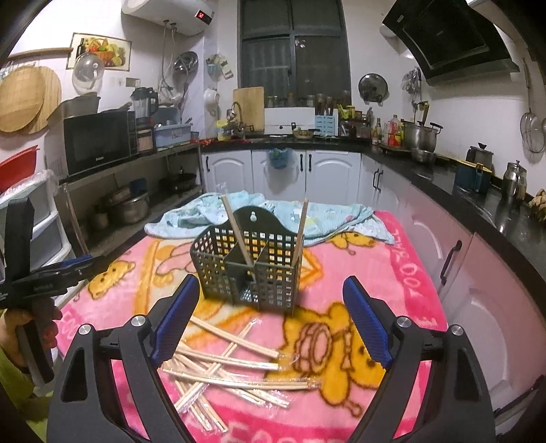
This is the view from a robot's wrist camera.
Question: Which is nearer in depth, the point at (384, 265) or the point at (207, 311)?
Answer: The point at (207, 311)

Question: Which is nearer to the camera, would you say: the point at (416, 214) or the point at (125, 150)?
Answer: The point at (416, 214)

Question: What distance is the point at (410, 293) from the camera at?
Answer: Around 32.8 centimetres

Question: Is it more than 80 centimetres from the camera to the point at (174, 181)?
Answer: Yes

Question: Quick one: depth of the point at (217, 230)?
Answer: Around 39.8 centimetres

